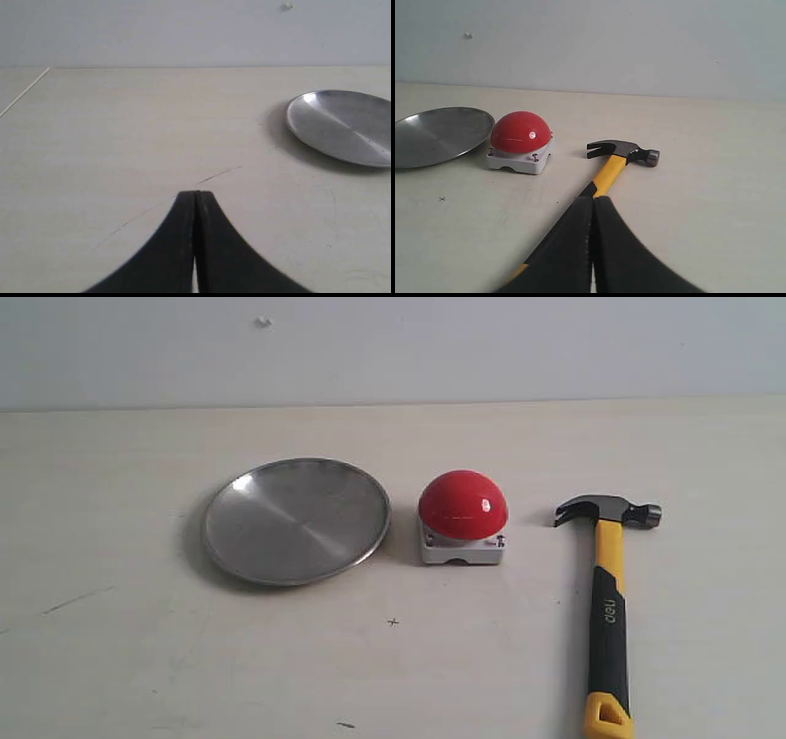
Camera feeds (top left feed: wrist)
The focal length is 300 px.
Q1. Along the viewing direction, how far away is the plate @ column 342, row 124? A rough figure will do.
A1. 473 mm

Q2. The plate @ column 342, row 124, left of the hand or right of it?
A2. Right

